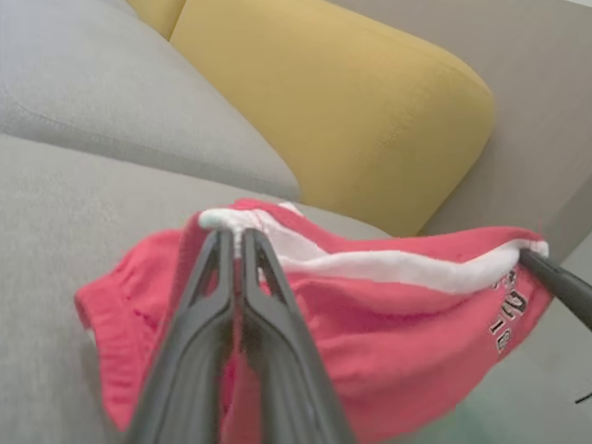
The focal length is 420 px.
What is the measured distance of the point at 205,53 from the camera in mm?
1312

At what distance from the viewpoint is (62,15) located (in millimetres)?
832

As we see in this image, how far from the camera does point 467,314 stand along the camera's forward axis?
22.5 centimetres

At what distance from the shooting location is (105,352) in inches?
6.58

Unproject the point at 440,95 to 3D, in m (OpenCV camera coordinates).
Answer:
(0.258, -0.230, 0.797)

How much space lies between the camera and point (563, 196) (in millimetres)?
883

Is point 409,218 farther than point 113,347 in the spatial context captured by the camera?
Yes

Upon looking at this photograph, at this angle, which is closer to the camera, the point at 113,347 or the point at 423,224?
the point at 113,347

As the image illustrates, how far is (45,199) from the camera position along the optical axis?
0.27m

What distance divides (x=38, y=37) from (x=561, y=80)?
3.312 ft

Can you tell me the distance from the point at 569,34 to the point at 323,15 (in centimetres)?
51.0

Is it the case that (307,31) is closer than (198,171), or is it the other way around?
(198,171)

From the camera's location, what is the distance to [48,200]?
10.75 inches

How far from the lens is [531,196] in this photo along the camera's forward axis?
3.011 ft

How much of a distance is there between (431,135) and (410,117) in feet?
0.21

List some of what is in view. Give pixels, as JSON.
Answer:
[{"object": "garment", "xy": [372, 346]}]

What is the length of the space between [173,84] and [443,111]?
1.693 feet

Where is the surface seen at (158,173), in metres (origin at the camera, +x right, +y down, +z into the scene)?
(-0.142, -0.051, 0.424)
